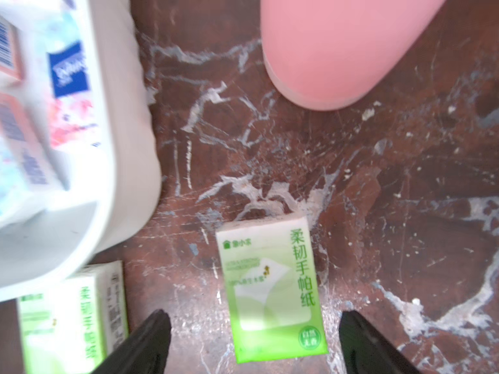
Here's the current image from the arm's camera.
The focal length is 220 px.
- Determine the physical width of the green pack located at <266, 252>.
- 51 mm
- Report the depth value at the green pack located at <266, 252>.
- 122 mm
